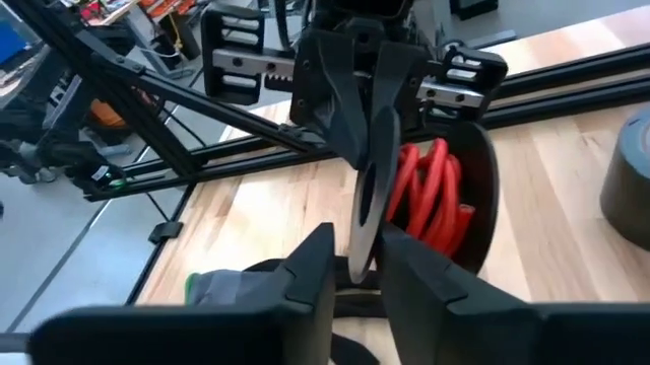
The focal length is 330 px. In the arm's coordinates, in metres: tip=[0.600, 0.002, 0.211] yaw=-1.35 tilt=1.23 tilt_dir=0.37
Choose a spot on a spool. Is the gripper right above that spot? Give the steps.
Spool: at (626, 187)
Spot straight below the gripper: (361, 246)
Error right in the image ≈ 0.171 m
Error up in the image ≈ 0.110 m
Image right, in the arm's axes = (cos(yaw), sin(yaw)) = (cos(-1.35), sin(-1.35)) = (0.219, -0.976)
Image up, in the arm's axes = (-sin(yaw), cos(yaw)) = (0.976, 0.219)
Move = error right · image right + error up · image up = 0.171 · (0.219, -0.976) + 0.110 · (0.976, 0.219) = (0.145, -0.143) m
Target = tip + move = (0.600, 0.002) + (0.145, -0.143) = (0.745, -0.141) m
Length of the move = √(0.145² + (-0.143)²) = 0.204 m
Lined up (within 0.02 m)? 0.204 ≥ 0.02, so no
